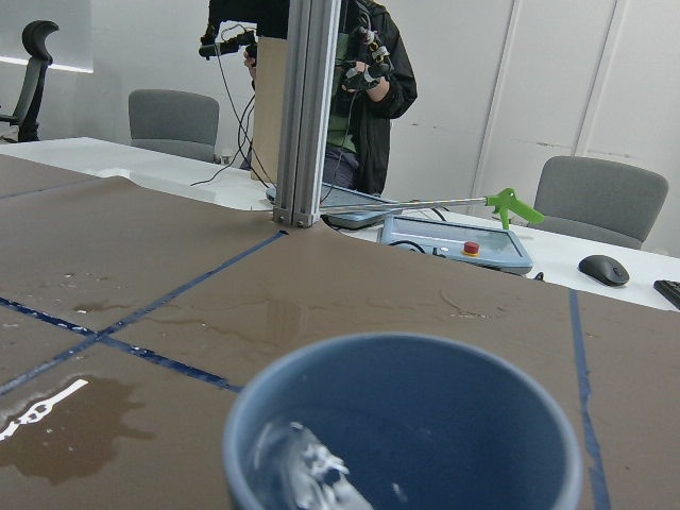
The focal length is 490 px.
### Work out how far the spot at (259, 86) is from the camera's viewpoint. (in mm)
~1371mm

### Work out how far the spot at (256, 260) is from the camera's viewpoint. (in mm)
~608mm

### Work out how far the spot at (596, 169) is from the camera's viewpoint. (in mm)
~1827mm

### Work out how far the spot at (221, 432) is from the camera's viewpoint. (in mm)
~326mm

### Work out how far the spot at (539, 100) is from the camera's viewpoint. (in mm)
~2301mm

